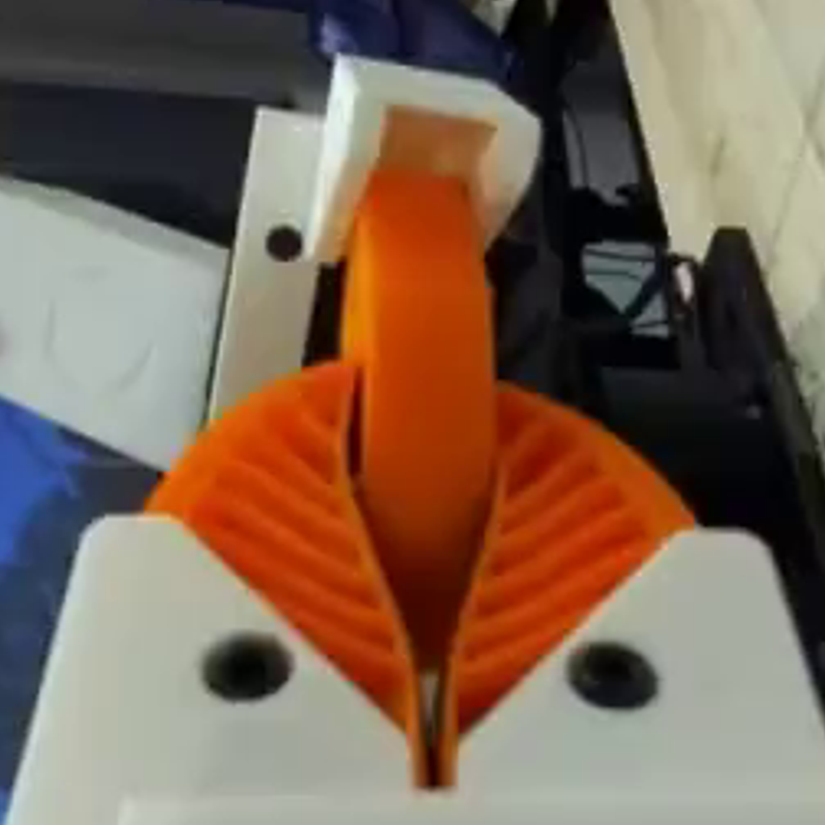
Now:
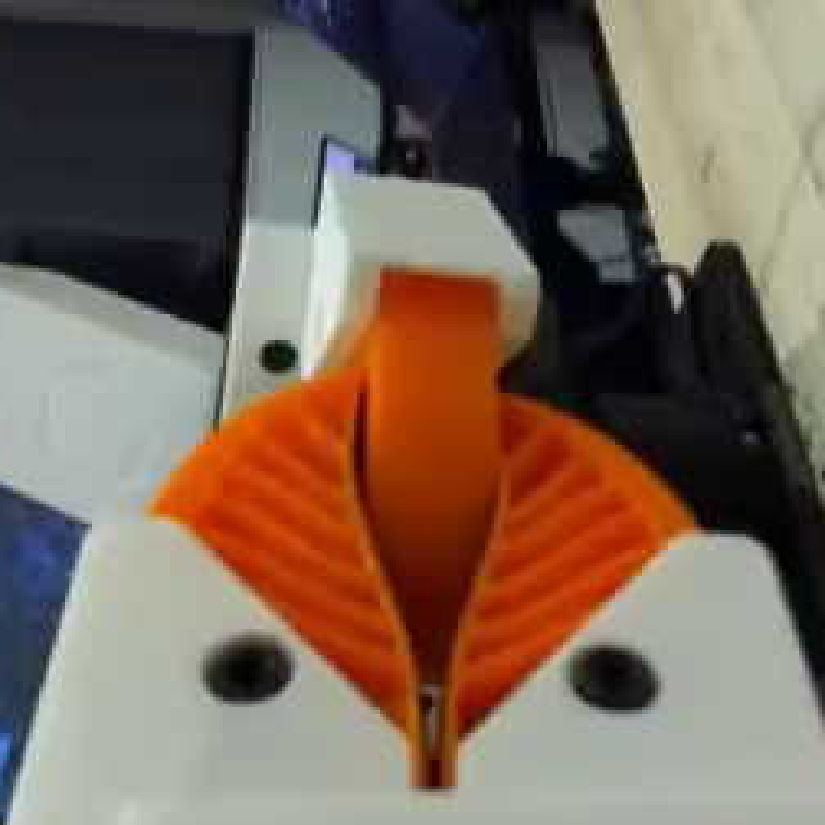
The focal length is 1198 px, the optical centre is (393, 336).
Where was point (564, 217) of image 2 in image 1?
[588, 255]
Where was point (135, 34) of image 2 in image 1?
[180, 99]
